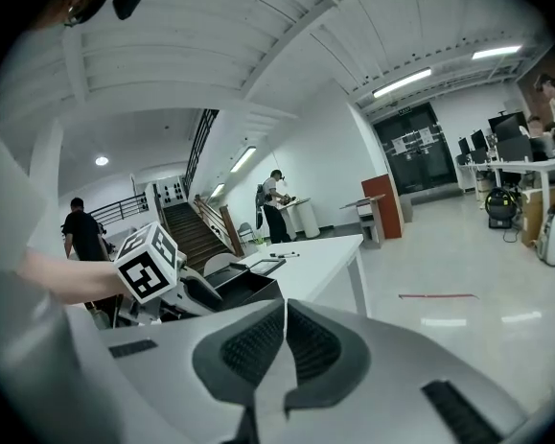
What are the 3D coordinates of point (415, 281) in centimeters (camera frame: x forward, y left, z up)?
(93.9, -126.2, -53.6)

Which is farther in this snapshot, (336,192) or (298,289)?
(336,192)

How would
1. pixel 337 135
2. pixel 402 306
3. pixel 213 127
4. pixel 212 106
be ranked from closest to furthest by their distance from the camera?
pixel 402 306, pixel 212 106, pixel 337 135, pixel 213 127

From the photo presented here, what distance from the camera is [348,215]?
2.517 m

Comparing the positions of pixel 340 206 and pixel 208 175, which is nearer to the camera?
pixel 340 206

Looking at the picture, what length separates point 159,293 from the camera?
5.79 inches

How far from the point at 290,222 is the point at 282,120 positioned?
237.9 centimetres

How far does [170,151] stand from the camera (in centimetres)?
527.7

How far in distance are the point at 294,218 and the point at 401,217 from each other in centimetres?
220.2

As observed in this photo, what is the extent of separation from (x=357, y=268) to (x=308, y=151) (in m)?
2.784

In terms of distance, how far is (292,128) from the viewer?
284.5 cm

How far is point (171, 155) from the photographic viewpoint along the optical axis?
17.476 feet

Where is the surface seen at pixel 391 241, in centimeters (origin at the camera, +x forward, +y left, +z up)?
(187.7, -178.0, -28.6)

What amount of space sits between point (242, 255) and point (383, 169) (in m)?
3.726

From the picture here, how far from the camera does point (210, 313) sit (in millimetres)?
215

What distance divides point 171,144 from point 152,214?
14.567 feet

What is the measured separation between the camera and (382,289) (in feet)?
3.561

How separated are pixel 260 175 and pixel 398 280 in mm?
3835

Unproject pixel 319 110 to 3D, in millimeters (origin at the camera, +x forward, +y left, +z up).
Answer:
(2315, -772, 2126)

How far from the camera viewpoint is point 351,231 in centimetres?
234.8

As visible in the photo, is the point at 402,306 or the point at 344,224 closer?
the point at 402,306

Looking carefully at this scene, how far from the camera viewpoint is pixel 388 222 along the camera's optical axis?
6.409 ft

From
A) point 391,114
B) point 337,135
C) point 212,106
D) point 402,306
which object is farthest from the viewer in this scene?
point 391,114
